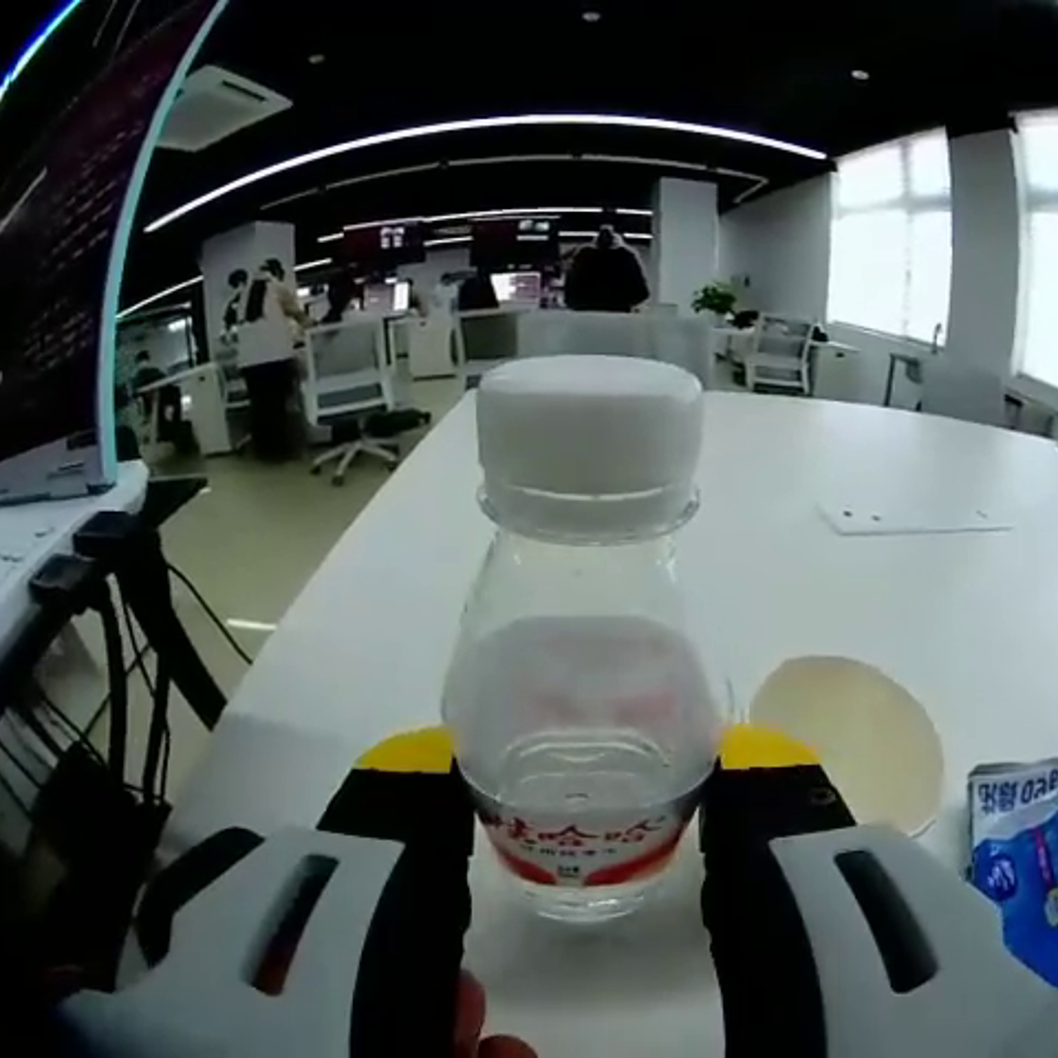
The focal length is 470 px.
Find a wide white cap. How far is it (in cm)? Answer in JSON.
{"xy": [589, 439], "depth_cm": 5.9}
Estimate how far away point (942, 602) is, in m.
0.281
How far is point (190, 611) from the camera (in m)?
1.340
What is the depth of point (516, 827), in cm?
7.8
